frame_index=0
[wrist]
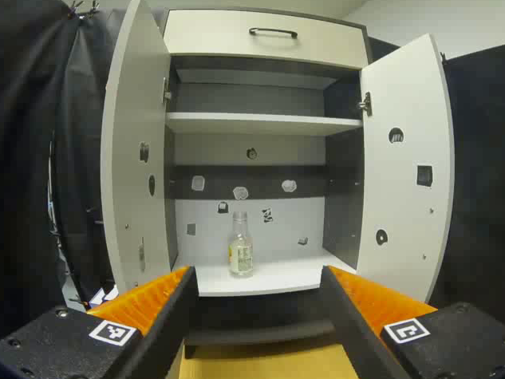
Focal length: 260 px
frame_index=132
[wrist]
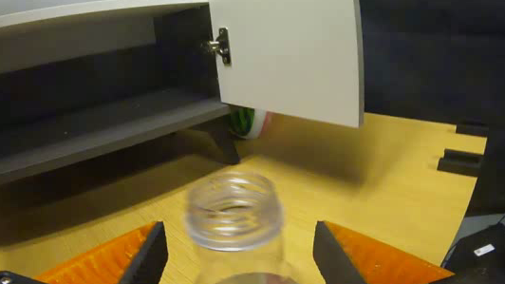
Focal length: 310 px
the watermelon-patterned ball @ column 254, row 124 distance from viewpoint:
0.632 m.
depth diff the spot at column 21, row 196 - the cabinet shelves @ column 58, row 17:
0.169 m.
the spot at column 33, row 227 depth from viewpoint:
0.374 m.
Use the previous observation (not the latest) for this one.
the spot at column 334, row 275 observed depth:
0.142 m.
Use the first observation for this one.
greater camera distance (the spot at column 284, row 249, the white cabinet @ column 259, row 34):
The spot at column 284, row 249.
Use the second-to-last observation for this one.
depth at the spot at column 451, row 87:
0.851 m.
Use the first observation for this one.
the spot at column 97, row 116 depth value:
0.734 m.
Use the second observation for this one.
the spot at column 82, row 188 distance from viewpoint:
0.489 m.
